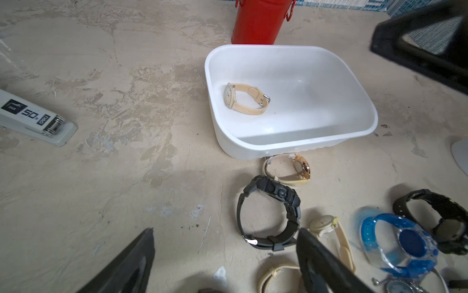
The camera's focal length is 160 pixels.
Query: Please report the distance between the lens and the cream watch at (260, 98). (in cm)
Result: Estimated at 28.0 cm.
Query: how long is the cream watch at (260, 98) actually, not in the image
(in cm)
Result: About 7.7 cm.
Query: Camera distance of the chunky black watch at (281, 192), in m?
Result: It's 0.175 m away.
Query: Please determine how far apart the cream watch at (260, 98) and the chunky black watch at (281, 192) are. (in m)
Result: About 0.160 m, straight-line.
